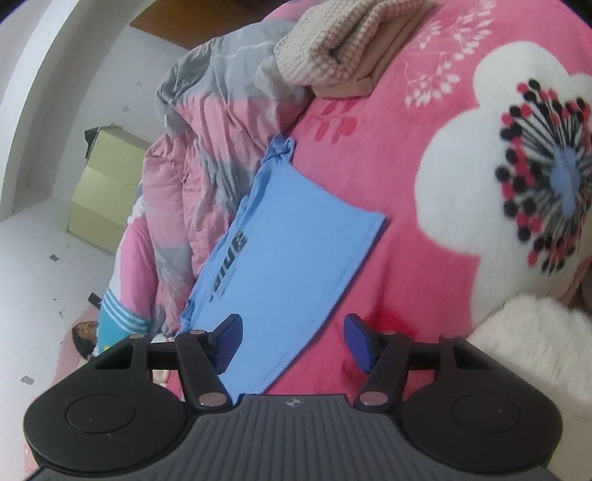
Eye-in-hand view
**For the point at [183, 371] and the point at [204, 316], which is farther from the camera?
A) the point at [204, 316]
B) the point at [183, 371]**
A)

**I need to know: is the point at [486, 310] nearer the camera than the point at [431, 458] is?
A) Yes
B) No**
B)

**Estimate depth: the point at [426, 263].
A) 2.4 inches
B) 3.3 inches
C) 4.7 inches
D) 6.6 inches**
D)

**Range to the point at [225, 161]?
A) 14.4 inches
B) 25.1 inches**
B)

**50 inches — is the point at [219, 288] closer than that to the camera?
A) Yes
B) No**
A)

